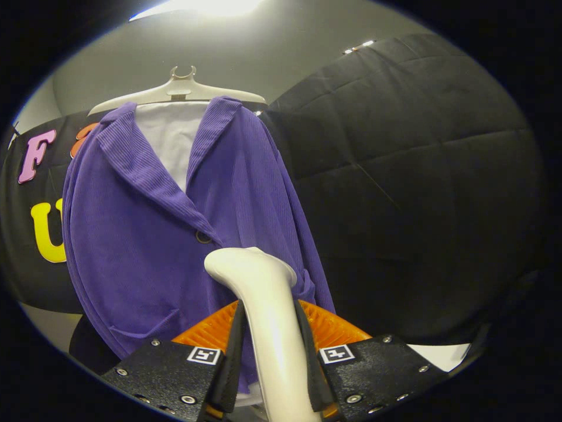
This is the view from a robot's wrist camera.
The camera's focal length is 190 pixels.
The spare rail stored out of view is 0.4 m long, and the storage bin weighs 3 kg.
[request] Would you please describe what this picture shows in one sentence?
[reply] A purple jacket hangs on a pale hanger in front of a black cloth backdrop with colourful letters, while a gripper holds a white object in the foreground.
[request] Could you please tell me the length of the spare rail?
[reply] 0.4 m
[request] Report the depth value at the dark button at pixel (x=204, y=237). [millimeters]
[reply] 204 millimetres
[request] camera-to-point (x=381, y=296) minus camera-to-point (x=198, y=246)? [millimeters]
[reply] 354 millimetres
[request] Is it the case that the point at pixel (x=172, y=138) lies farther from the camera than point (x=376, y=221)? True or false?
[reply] false
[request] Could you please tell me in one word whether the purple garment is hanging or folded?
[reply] Hanging
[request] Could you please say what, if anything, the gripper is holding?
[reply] It is holding a white object with a long handle and a wider head.
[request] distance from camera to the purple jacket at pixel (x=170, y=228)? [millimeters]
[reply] 190 millimetres
